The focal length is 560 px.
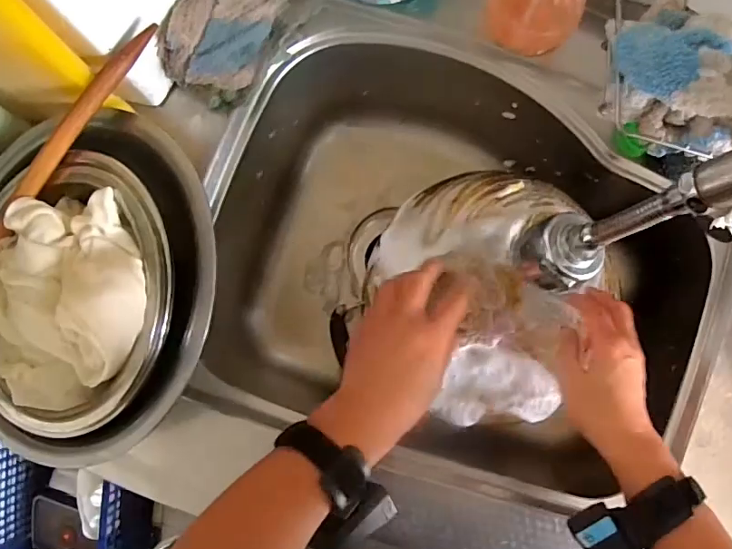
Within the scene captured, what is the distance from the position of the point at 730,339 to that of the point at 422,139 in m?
0.425

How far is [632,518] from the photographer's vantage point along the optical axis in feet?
1.099

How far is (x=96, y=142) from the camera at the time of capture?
1.444 feet

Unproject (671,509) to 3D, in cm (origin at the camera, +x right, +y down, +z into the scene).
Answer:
(20.8, 15.9, 31.7)

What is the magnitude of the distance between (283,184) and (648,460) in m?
0.497

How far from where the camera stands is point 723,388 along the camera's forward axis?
449 millimetres

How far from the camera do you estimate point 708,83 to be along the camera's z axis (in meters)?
0.265

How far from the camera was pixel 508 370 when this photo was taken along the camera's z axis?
1.592ft

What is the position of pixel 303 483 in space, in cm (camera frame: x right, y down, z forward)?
(-4.2, 12.7, 33.1)

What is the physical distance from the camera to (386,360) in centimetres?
38.2

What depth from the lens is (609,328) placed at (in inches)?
15.33

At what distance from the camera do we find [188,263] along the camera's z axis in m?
0.409

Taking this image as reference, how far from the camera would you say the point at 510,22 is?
0.462 meters

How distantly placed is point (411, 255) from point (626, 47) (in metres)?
0.273

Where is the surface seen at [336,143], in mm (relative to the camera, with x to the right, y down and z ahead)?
(-40, -157, 658)
